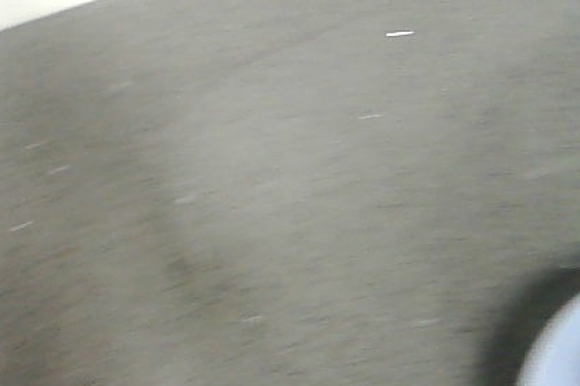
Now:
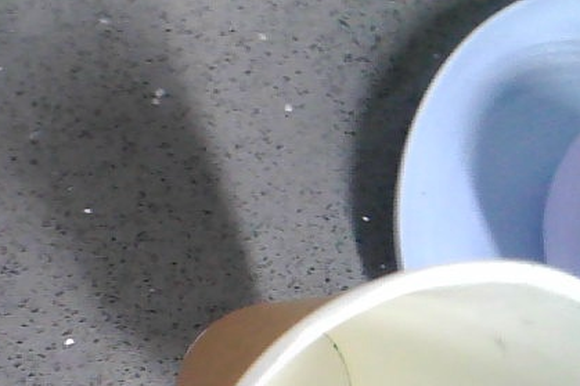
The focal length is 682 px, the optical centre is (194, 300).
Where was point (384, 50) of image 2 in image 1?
[487, 327]
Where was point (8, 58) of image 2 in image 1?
[182, 355]
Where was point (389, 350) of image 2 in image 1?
out of view
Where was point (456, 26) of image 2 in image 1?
[554, 302]
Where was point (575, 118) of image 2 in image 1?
out of view
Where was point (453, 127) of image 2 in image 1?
out of view
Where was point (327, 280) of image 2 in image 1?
out of view
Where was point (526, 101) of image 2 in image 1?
out of view
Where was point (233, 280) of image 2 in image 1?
out of view
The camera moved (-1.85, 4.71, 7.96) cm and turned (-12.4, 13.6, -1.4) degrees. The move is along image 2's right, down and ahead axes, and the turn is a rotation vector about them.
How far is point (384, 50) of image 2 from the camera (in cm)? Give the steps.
Same point in image 1: (487, 327)
Lens distortion: small
Corrected for the turn = (487, 327) rotated by (12.4, -13.6, 1.4) degrees = (313, 186)
Parallax in y = 186 - 50 = 136 px
Pixels from centre = 186 - 300 = -114 px
Depth = (focal length × move down - pixels from centre × move ahead) / parallax = (682 × 4.71 - (-114) × 7.96) / 136 = (3212.22 - (-907.44)) / 136 = 4119.66 / 136 = 30.3 cm
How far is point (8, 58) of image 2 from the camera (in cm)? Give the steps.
Same point in image 1: (182, 355)
Lens distortion: small
Corrected for the turn = (182, 355) rotated by (12.4, -13.6, 1.4) degrees = (15, 203)
Parallax in y = 203 - 58 = 145 px
Pixels from centre = 203 - 300 = -97 px
Depth = (focal length × move down - pixels from centre × move ahead) / parallax = (682 × 4.71 - (-97) × 7.96) / 145 = (3212.22 - (-772.12)) / 145 = 3984.34 / 145 = 27.5 cm
